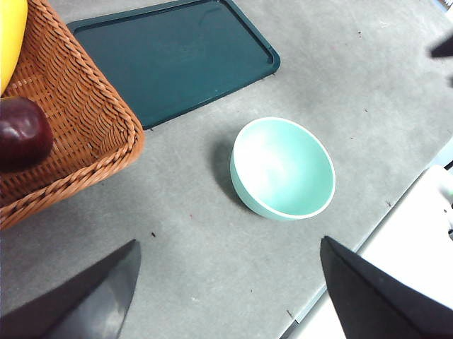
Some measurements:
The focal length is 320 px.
**What advance is still needed to bring the fingertips level with the dark tray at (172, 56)?**
Around 14 inches to go.

**Am I, at my fingertips, closer than 30 inches to the teal bowl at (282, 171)?**
Yes.

**I need to point straight at the dark tray. How much left/right, how much up/down?**
Translate 3 inches to the left and 2 inches up.

**Are my finger tips less than 20 inches off from the wicker basket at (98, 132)?**
Yes.

